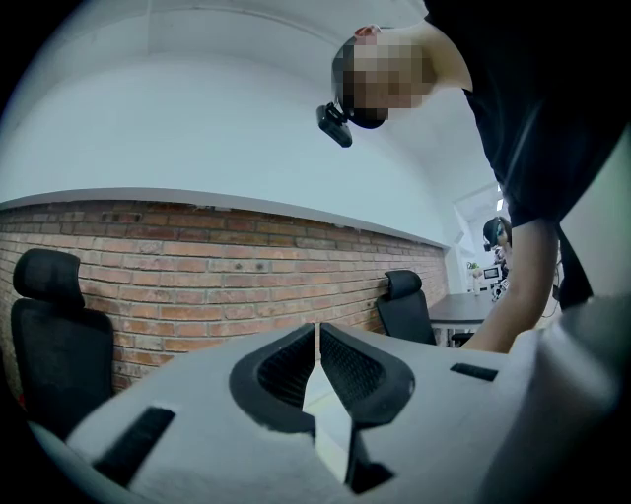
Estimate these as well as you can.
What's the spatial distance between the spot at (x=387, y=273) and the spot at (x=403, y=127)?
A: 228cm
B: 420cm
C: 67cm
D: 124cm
A
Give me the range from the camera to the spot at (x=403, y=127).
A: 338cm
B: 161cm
B
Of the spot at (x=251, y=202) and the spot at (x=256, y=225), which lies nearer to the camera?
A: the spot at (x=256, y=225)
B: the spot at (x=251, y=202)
B
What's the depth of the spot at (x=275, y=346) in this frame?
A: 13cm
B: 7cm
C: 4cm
B
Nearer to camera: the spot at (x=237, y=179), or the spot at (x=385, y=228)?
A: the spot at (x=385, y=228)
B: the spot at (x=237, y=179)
B
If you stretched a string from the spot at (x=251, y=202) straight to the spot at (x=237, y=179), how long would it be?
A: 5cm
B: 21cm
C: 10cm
C
